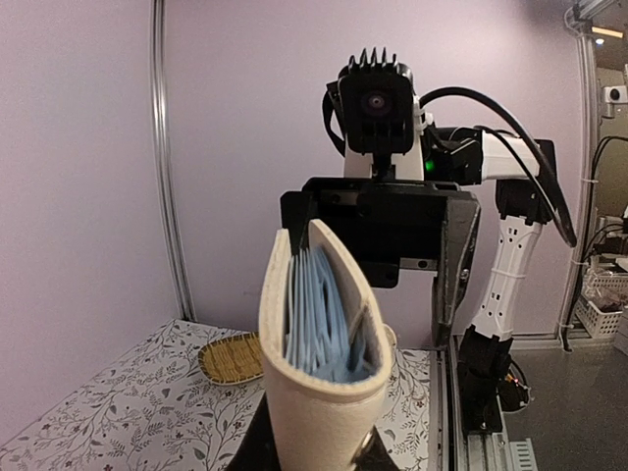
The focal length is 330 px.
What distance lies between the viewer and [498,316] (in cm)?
45.2

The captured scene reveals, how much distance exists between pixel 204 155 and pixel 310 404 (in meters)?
0.836

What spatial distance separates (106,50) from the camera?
606mm

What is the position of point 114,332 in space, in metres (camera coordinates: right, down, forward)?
(-0.471, 0.242, 0.683)

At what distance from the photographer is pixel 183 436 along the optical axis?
0.471m

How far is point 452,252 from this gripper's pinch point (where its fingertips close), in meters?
0.096

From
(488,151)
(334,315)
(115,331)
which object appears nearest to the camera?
(334,315)

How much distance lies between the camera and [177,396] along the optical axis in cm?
57.1

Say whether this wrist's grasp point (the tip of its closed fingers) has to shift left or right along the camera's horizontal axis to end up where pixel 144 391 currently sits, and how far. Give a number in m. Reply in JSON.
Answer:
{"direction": "left", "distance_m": 0.344}

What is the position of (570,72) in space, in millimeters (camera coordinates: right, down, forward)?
(547, -335, 501)

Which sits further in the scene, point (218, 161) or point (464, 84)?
point (218, 161)

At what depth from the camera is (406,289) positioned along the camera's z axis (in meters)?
0.734

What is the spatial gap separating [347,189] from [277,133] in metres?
0.574

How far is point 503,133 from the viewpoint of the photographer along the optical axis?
362 mm

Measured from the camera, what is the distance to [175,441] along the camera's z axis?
45.8 cm

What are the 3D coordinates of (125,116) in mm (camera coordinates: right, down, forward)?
(-456, -282, 702)

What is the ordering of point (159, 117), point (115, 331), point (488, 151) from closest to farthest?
point (488, 151)
point (115, 331)
point (159, 117)

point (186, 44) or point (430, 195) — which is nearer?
point (430, 195)

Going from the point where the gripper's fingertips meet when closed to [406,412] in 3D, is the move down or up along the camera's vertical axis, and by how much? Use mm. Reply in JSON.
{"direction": "down", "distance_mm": 266}

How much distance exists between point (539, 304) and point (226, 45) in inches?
38.23

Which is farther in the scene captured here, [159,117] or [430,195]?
[159,117]

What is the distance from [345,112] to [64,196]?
2.150 ft

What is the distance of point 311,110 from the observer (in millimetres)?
699

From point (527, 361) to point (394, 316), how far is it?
13.07 inches

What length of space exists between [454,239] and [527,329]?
2.366 ft

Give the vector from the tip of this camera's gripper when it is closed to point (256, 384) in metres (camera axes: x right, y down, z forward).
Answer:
(-0.110, 0.256, 0.527)

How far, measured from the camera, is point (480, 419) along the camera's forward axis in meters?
0.454
